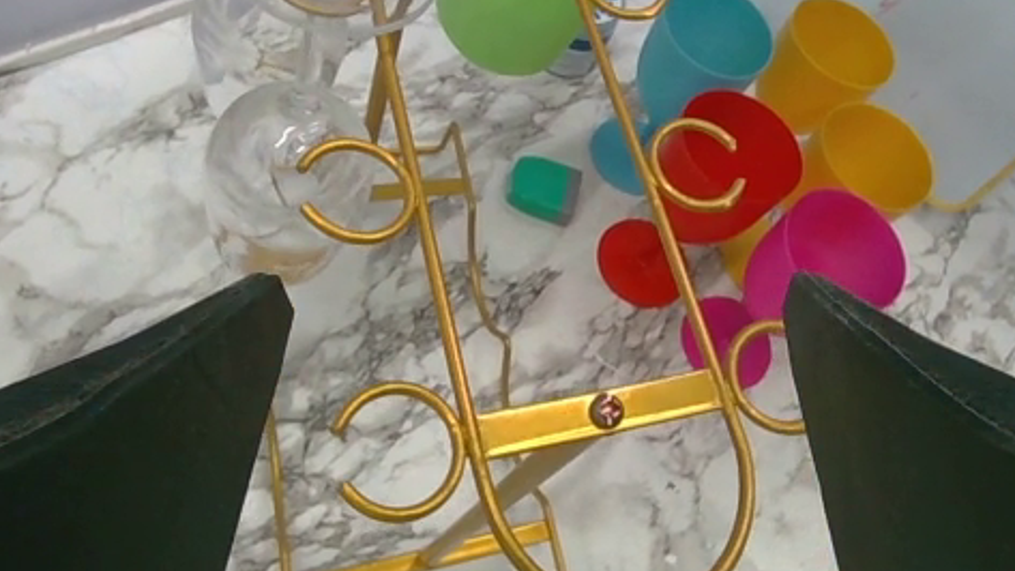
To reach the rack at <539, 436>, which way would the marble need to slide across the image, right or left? right
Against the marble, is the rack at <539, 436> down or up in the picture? down
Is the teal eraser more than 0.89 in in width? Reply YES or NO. YES
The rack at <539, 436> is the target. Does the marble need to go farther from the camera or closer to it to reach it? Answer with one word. closer
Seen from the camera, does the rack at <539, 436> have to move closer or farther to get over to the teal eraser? farther
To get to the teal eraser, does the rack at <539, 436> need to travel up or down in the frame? up
